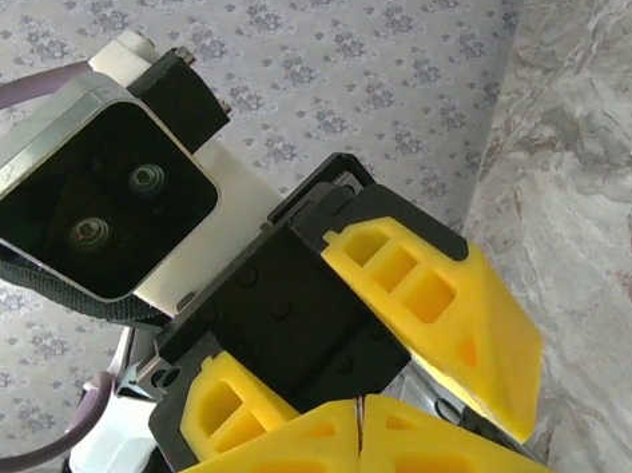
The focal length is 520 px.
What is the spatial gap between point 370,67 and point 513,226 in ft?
1.044

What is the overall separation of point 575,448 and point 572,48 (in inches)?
18.09

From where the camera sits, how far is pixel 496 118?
75.2 cm

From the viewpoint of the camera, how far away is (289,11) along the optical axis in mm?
736

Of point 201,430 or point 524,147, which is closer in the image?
point 201,430

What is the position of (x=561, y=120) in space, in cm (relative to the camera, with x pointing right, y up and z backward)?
(29.8, 14.0, -60.8)

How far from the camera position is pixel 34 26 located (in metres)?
0.676

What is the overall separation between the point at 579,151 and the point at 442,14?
1.111 feet

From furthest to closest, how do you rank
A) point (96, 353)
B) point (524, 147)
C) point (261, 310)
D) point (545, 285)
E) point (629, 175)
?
point (96, 353), point (524, 147), point (545, 285), point (629, 175), point (261, 310)

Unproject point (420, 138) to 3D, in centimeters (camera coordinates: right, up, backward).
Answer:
(16.5, 15.5, -81.3)

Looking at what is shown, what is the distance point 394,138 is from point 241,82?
0.805ft

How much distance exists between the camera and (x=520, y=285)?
63.2cm

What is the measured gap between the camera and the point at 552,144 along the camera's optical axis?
24.29 inches

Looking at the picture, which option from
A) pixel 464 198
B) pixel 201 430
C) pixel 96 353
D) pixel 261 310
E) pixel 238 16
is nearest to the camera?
pixel 201 430

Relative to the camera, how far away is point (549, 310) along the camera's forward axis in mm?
574

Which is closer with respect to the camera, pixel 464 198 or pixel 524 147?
pixel 524 147

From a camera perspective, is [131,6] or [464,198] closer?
[131,6]

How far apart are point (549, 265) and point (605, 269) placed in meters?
0.084

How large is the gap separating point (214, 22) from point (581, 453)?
0.684 m

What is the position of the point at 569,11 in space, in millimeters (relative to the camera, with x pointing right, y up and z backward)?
(320, 284, -627)

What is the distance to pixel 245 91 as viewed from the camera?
746 millimetres

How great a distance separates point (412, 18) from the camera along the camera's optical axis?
0.772m

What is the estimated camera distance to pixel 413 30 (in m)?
0.777
